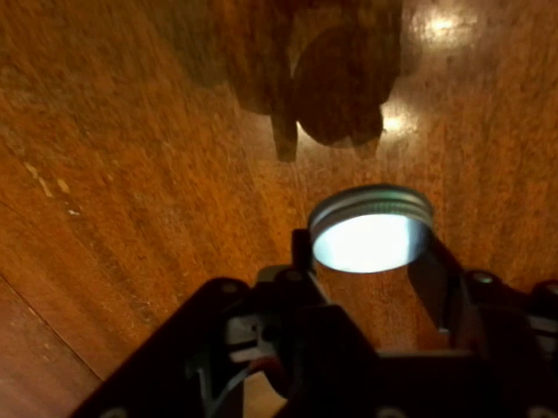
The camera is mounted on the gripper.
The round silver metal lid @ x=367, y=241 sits 0.144 m from the camera.
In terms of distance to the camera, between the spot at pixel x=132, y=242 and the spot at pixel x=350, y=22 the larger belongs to the spot at pixel x=132, y=242.
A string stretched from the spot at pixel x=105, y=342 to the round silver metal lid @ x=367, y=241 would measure 0.212 m.
